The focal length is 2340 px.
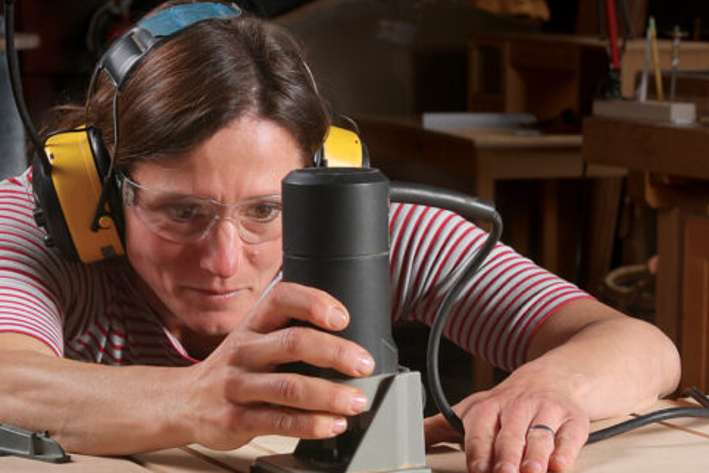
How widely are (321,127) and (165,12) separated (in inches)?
8.1

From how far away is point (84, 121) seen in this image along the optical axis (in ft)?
8.13

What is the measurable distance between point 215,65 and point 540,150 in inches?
154

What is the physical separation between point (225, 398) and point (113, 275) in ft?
2.67

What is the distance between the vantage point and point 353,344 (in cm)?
162

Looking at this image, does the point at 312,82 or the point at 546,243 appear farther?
the point at 546,243

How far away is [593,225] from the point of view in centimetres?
756

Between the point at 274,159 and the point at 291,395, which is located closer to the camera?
the point at 291,395

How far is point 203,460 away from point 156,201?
450mm

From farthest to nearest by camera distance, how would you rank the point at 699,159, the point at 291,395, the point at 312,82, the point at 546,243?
1. the point at 546,243
2. the point at 699,159
3. the point at 312,82
4. the point at 291,395

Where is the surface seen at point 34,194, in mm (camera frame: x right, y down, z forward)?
(-314, -41, 2295)

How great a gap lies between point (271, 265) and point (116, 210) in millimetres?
161

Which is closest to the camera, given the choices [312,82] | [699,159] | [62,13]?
[312,82]

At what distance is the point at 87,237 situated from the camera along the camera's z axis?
2261 millimetres

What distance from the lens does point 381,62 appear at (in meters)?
7.98

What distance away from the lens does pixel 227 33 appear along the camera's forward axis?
232cm

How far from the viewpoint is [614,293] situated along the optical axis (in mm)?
6845

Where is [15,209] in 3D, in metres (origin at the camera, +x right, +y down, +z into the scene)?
(-0.35, -0.03, 2.44)

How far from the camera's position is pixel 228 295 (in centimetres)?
221

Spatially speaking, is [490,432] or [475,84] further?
[475,84]

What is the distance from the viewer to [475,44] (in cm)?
768

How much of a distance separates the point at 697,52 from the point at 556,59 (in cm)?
67

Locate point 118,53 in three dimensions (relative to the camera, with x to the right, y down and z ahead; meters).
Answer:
(-0.23, -0.18, 2.27)
